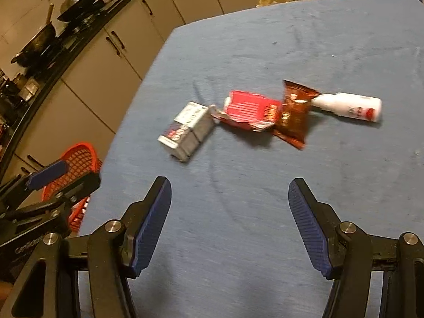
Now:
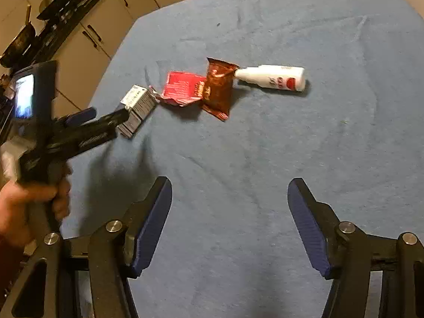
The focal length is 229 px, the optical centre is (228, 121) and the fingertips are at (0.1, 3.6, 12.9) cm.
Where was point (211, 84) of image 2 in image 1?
[291, 109]
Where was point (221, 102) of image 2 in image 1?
[300, 129]
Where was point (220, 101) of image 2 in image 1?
[299, 128]
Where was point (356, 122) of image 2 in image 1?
out of view
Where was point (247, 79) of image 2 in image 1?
[323, 106]
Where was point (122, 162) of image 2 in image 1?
[177, 189]
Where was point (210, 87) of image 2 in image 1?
[289, 112]
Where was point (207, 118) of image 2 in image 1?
[281, 145]
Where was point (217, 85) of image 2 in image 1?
[298, 111]
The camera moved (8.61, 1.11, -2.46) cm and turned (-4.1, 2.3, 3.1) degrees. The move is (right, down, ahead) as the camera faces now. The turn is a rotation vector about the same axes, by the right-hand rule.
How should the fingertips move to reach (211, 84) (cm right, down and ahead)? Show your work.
In image 1: (291, 109)
Lens distortion: small
With the camera's turn undone = (291, 109) rotated by (4.1, -2.3, -3.1) degrees = (280, 90)
Shift in x = 280 - 211 = 69 px
Pixels from centre = 280 - 228 = 52 px
Depth = (focal length · move right - pixels from centre · move ahead) / shift = (229 · 8.61 - 52 · (-2.46)) / 69 = (1971.69 - (-127.92)) / 69 = 2099.61 / 69 = 30.4 cm
Right of the camera = (x - centre x) · depth / focal length = (211 - 228) · 30.4 / 229 = -2.3 cm
Down from the camera = (y - centre y) · depth / focal length = (84 - 121) · 30.4 / 229 = -4.9 cm
Offset = (right, down, depth) - fingertips = (-2.3, -4.9, 30.4) - (0.1, 3.6, 12.9) = (-2.4, -8.5, 17.5) cm
Between the fingers? no
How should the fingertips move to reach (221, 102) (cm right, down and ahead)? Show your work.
In image 1: (300, 129)
Lens distortion: small
With the camera's turn undone = (300, 129) rotated by (4.1, -2.3, -3.1) degrees = (290, 109)
Shift in x = 290 - 221 = 69 px
Pixels from centre = 290 - 228 = 62 px
Depth = (focal length · move right - pixels from centre · move ahead) / shift = (229 · 8.61 - 62 · (-2.46)) / 69 = (1971.69 - (-152.52)) / 69 = 2124.21 / 69 = 30.8 cm
Right of the camera = (x - centre x) · depth / focal length = (221 - 228) · 30.8 / 229 = -0.9 cm
Down from the camera = (y - centre y) · depth / focal length = (102 - 121) · 30.8 / 229 = -2.6 cm
Offset = (right, down, depth) - fingertips = (-0.9, -2.6, 30.8) - (0.1, 3.6, 12.9) = (-1.0, -6.2, 17.9) cm
Between the fingers? no
